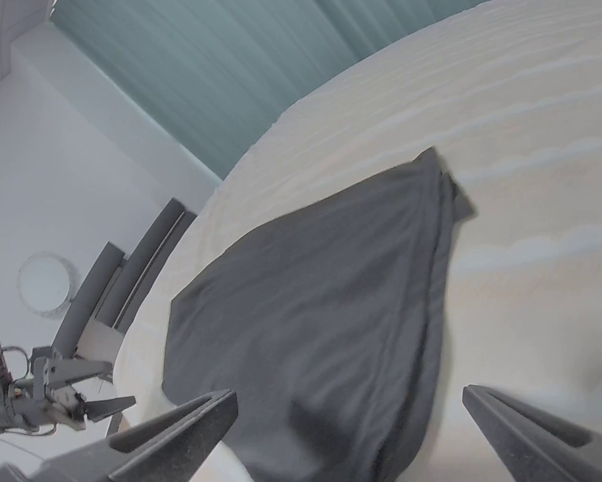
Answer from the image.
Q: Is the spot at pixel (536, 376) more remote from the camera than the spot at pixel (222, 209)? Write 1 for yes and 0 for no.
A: 0
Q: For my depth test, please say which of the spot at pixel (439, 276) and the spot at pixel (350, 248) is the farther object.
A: the spot at pixel (350, 248)
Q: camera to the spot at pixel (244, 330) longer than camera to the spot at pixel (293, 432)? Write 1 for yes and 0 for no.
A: 1
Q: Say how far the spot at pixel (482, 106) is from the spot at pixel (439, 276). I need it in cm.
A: 19.7 centimeters
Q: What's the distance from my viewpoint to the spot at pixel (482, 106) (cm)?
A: 18.9 centimeters
